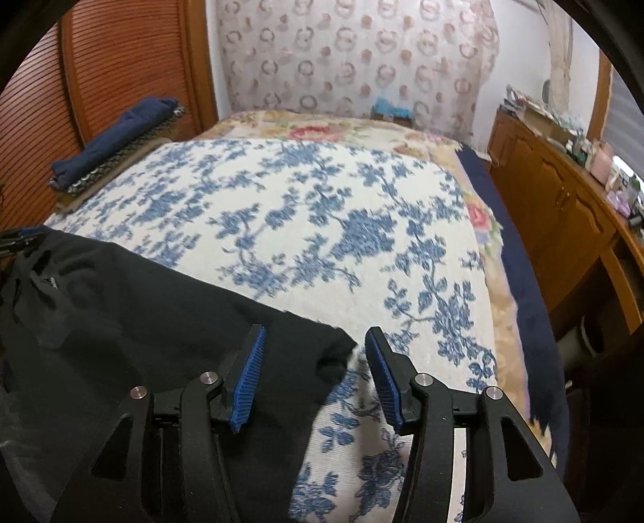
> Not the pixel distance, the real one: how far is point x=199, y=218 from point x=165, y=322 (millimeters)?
125 millimeters
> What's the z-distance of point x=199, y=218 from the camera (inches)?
8.6 inches
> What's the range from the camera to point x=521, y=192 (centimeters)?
110.4 centimeters
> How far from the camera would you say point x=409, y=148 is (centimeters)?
97.8 centimeters
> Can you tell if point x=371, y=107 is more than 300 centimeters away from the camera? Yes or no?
no
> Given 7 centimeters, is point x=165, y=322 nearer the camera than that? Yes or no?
no
